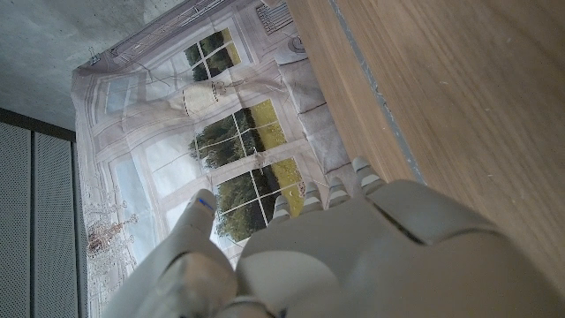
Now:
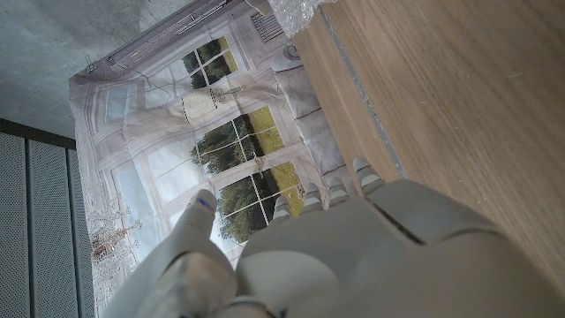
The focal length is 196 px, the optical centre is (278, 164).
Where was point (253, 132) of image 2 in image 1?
[254, 127]
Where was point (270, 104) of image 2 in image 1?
[273, 98]
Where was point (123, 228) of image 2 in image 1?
[118, 222]
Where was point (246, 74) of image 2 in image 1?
[249, 67]
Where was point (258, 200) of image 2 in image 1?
[257, 198]
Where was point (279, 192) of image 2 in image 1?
[279, 189]
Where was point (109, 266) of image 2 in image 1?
[103, 260]
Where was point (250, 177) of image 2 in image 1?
[249, 172]
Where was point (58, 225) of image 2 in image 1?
[61, 218]
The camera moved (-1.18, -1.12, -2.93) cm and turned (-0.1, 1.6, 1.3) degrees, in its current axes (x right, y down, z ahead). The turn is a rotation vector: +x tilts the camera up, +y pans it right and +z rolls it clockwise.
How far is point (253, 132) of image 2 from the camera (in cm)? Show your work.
Same point in image 1: (254, 127)
Lens distortion: small
Without the rotation = (254, 127) rotated by (0.1, -1.6, -1.3) degrees = (248, 127)
Shift in x = 248 − 253 = -5 px, too small to triangulate
Depth ≈ 61.5 cm
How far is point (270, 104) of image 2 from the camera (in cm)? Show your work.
Same point in image 1: (273, 98)
Lens distortion: small
Without the rotation = (273, 98) rotated by (0.1, -1.6, -1.3) degrees = (266, 98)
Shift in y = 98 − 104 = -6 px, too small to triangulate
Depth ≈ 64.7 cm
